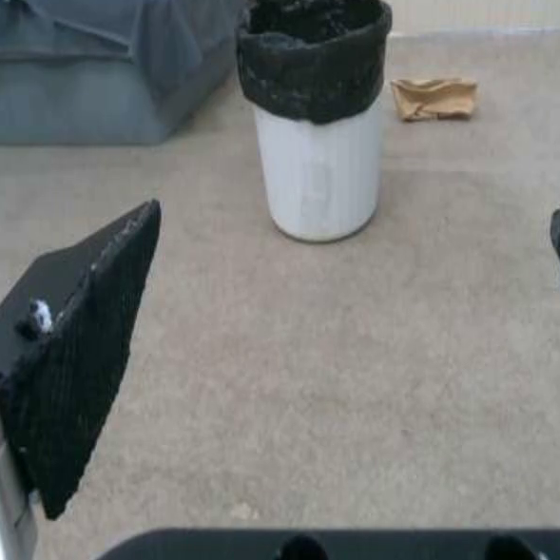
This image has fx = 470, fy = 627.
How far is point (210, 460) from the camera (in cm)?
48.9
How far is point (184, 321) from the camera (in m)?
0.650
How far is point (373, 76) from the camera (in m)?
0.682
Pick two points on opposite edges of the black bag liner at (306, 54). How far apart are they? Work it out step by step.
Physical span ≈ 21.3 cm
Edges: (238, 50), (383, 60)
Span in the image = √((383 − 238)² + (60 − 50)²) = 145 px
